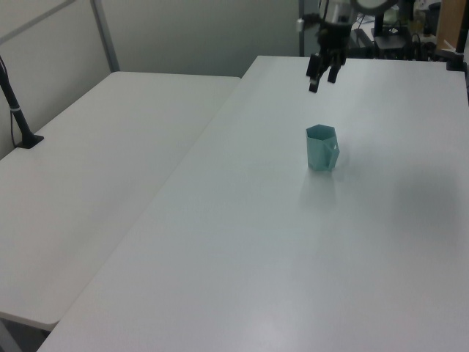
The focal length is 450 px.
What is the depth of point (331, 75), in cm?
118.9
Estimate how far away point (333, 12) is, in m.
1.02
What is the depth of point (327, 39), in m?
1.07
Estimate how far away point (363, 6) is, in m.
0.91
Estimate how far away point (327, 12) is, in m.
1.03
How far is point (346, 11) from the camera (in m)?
1.02
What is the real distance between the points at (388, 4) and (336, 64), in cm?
26.9
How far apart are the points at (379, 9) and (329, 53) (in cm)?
20.2
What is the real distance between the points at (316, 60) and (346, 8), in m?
0.13
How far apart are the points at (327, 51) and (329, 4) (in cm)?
10.9
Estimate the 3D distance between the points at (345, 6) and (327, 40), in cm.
8.8
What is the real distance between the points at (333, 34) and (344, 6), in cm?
6.8
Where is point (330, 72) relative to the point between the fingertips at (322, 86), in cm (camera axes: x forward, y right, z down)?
1.7, 2.5, -4.0
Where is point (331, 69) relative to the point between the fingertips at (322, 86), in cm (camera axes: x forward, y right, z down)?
1.2, 2.6, -4.7
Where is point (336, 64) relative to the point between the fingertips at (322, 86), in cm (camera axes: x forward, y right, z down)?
-1.8, 3.2, -5.3
